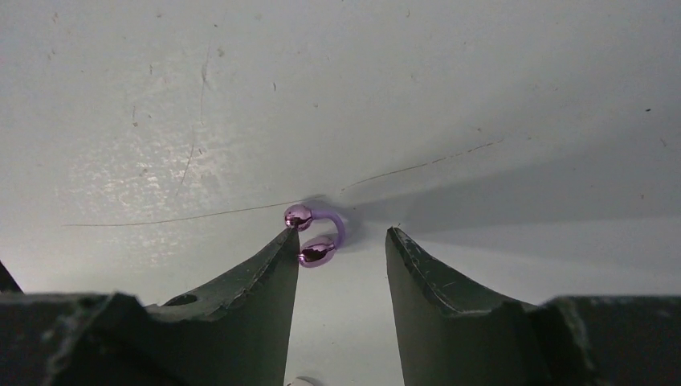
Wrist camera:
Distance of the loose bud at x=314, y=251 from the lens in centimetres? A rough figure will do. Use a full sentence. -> The loose bud at x=314, y=251 is at a depth of 17 cm.
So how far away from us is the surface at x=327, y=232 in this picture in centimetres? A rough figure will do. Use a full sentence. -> Measured from the camera, the surface at x=327, y=232 is 16 cm away.
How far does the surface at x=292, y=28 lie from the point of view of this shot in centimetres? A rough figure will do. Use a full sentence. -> Along the camera's viewing axis, the surface at x=292, y=28 is 13 cm out.
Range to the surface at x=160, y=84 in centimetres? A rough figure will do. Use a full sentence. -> The range from the camera to the surface at x=160, y=84 is 16 cm.
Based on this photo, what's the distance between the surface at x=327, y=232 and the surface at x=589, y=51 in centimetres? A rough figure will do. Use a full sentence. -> The segment joining the surface at x=327, y=232 and the surface at x=589, y=51 has a length of 12 cm.
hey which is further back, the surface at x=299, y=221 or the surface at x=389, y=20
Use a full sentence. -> Seen from the camera, of the surface at x=299, y=221 and the surface at x=389, y=20 the further one is the surface at x=299, y=221.
